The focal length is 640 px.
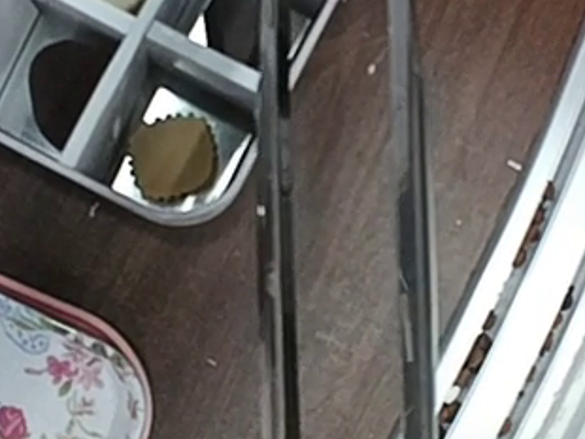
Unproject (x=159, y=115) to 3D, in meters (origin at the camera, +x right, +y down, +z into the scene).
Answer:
(-0.044, -0.034, 0.204)

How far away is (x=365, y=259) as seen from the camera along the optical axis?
229mm

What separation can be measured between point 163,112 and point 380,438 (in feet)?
0.471

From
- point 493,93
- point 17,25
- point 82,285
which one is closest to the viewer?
point 17,25

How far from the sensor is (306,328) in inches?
8.92

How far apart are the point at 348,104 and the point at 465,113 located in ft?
0.154

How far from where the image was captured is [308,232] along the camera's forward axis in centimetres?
22.6

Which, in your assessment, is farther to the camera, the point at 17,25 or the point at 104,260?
the point at 104,260

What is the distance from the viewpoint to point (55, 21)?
0.623ft

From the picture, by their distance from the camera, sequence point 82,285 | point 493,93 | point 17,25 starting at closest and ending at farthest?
point 17,25 < point 82,285 < point 493,93

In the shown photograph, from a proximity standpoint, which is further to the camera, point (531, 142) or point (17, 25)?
point (531, 142)

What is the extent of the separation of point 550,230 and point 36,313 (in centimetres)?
19.4

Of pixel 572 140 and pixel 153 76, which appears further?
pixel 572 140

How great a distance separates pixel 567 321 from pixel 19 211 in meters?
0.217

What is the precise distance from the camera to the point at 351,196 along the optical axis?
0.749 ft

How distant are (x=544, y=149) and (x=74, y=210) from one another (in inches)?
7.13

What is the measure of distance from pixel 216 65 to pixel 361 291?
102mm

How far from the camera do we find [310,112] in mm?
225

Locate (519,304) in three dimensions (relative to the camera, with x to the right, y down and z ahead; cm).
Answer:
(9.0, 3.5, 24.1)

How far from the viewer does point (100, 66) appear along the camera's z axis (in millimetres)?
183

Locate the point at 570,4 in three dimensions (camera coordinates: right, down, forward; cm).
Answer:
(11.9, -9.1, 24.3)

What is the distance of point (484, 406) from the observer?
23.9 centimetres

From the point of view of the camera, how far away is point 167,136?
0.188 meters
